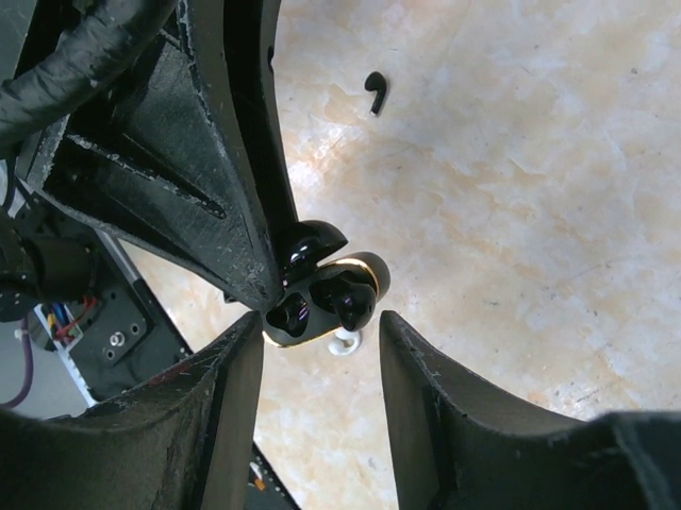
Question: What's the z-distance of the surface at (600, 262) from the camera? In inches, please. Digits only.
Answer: 12.1

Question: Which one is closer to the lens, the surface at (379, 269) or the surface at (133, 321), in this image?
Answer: surface at (379, 269)

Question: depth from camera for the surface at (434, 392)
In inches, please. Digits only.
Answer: 3.3

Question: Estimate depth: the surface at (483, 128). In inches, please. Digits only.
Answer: 13.1

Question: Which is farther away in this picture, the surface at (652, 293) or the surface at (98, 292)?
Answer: surface at (98, 292)

